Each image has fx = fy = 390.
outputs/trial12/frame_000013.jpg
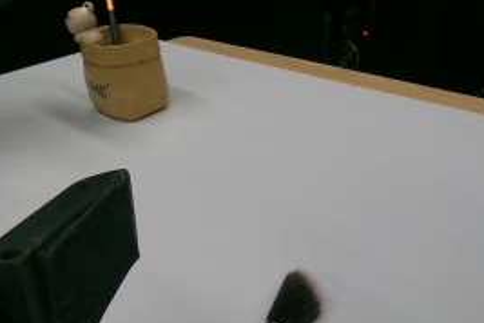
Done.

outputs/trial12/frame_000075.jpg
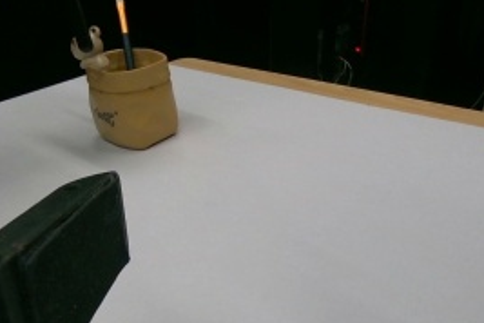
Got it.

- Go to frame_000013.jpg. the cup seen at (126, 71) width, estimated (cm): 7.7
